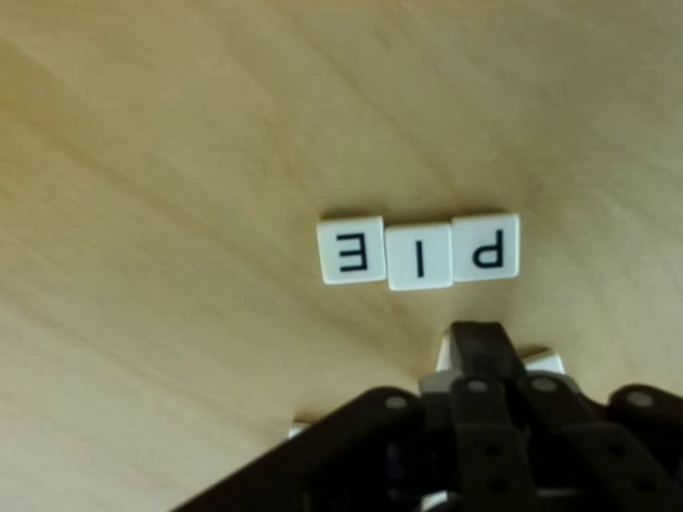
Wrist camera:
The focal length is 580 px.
Q1. Any idea how wide the tile seen at (x=486, y=235) is?
A1. 0.019 m

Q2. Would you mind estimating how wide the block seen at (x=419, y=243) is?
A2. 0.018 m

